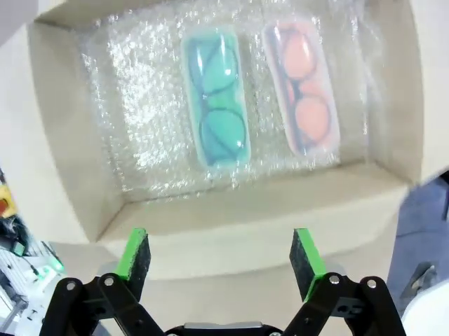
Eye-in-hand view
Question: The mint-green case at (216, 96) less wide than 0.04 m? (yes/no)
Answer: no

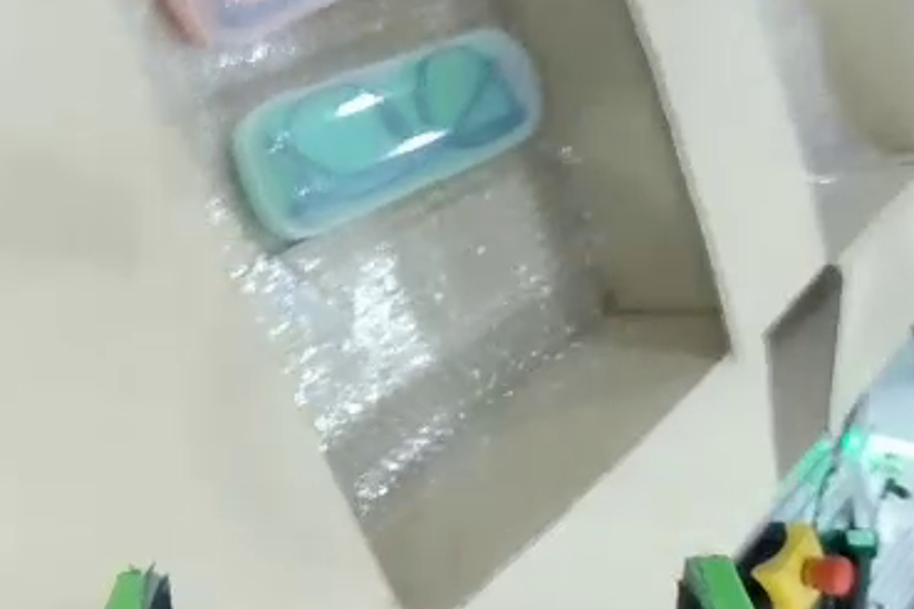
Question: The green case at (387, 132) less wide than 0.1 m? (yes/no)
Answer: yes

